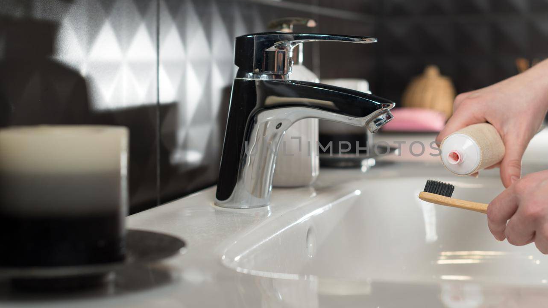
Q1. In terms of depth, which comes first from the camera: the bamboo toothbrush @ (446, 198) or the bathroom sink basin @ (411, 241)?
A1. the bamboo toothbrush

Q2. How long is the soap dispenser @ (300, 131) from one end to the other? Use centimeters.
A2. 16.0 centimetres

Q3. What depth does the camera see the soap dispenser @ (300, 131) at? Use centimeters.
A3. 95.3 centimetres

